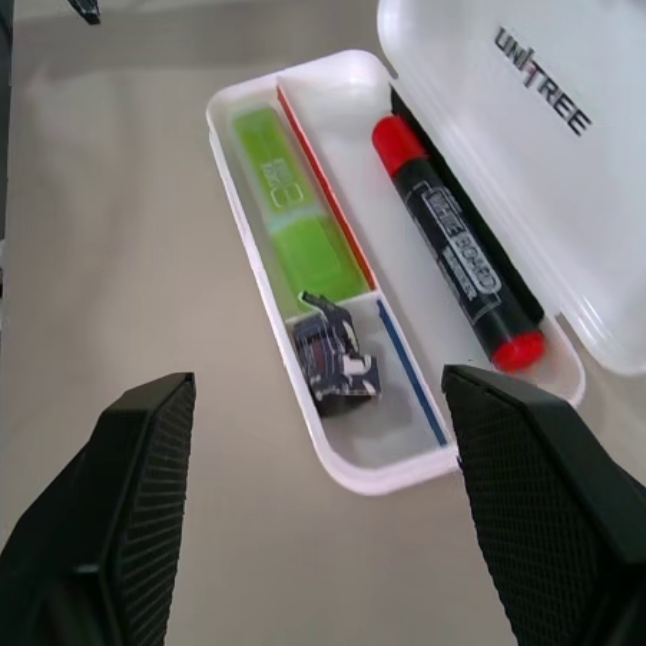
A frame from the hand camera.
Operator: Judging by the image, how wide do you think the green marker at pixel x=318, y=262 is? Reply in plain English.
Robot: Something like 23 millimetres.
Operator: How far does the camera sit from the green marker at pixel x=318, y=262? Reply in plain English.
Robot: 199 millimetres, roughly.
